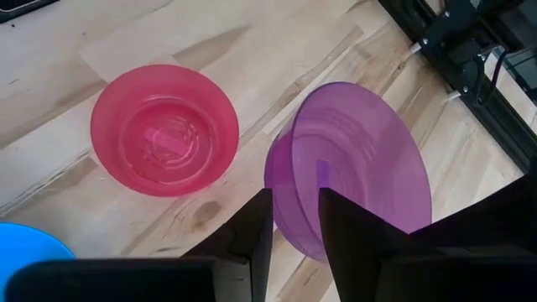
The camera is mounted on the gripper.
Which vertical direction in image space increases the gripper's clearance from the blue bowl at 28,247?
up
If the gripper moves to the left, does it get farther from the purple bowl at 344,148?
yep
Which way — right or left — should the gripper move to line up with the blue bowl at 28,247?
left
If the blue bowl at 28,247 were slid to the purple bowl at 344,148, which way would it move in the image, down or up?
up
